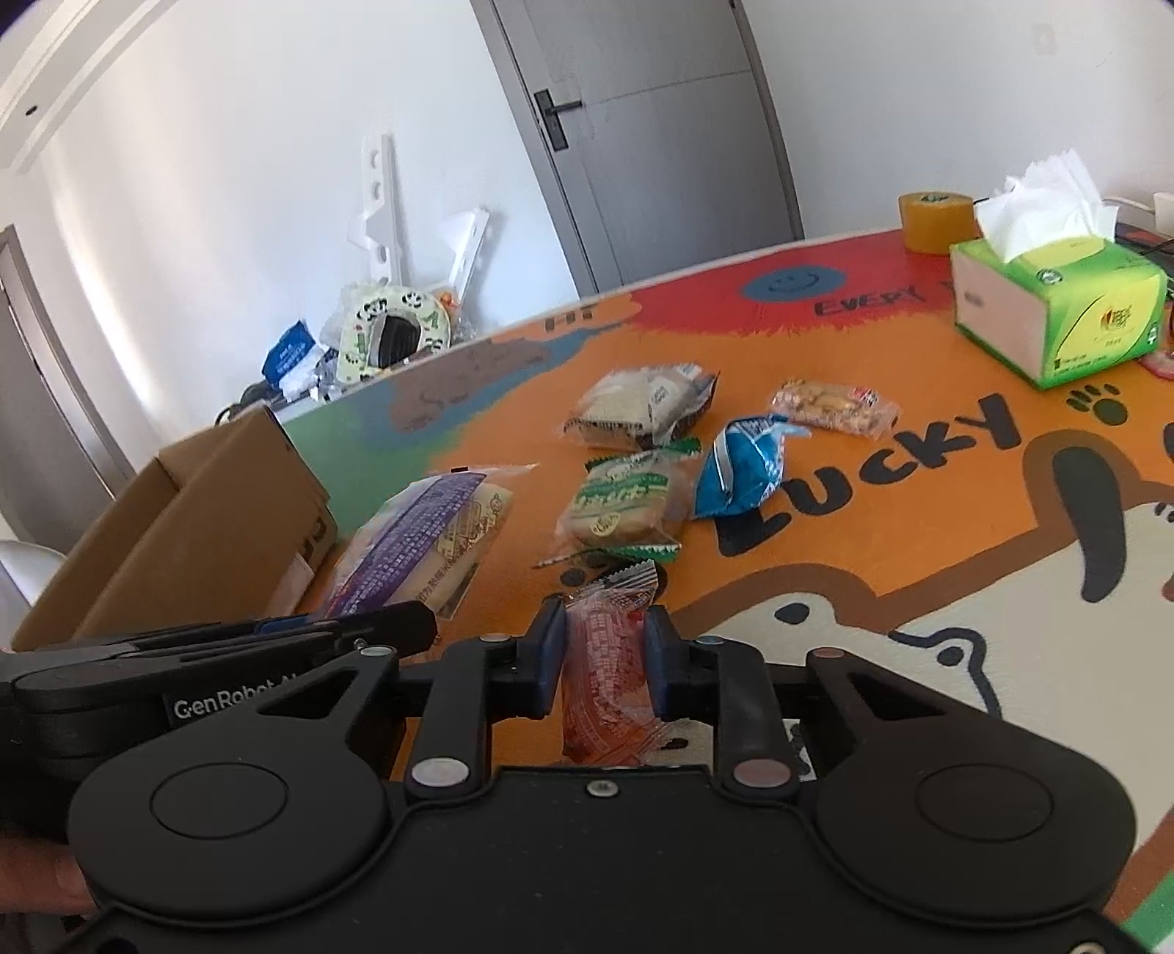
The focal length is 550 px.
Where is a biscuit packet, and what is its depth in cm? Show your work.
Pixel: (637, 409)
Opposite edges: (570, 417), (712, 400)
Span in pixels = sqrt((712 - 570)**2 + (417 - 400)**2) = 143 px
Physical span ~ 7.9 cm
Distance = focal length * physical span / span in pixels = 550 * 7.9 / 143 = 30.4 cm
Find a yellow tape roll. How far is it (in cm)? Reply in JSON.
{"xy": [935, 220], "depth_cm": 39.4}
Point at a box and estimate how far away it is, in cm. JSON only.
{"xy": [1037, 310], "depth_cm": 20.3}
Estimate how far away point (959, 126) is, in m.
0.68
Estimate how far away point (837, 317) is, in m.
0.36
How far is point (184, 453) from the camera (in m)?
0.30
